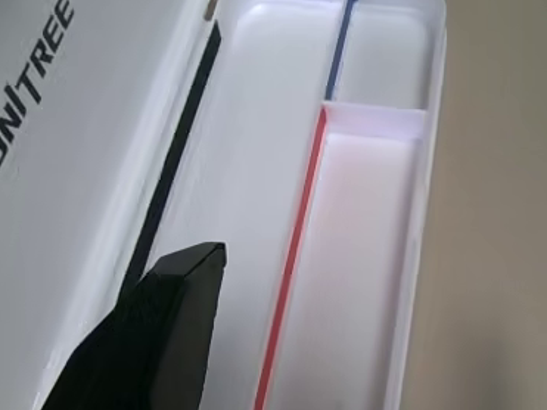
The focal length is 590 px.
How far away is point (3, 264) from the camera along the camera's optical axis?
0.508 ft

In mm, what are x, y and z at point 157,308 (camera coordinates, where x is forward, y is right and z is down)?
(93, -18, 16)

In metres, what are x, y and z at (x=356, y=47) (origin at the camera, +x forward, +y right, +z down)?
(0.224, 0.032, -0.060)

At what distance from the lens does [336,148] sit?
0.678 ft

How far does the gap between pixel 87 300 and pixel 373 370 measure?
8.7 centimetres

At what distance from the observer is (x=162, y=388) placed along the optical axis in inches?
3.32

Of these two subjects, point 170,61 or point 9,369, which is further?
point 170,61

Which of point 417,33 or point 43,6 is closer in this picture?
point 43,6

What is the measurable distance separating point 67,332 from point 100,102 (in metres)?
0.070

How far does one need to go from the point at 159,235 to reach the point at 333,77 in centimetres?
8.4

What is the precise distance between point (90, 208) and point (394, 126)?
0.336ft

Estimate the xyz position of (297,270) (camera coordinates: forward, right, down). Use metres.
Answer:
(0.186, 0.008, 0.021)

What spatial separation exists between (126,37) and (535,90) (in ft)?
0.469

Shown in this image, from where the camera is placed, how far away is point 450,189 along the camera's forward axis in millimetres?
193

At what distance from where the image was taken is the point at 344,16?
225mm

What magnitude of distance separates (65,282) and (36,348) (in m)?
0.020

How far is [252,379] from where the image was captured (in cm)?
17.0

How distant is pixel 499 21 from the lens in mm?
224

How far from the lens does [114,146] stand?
193mm

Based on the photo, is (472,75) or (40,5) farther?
(472,75)

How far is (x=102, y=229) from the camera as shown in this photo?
0.610ft
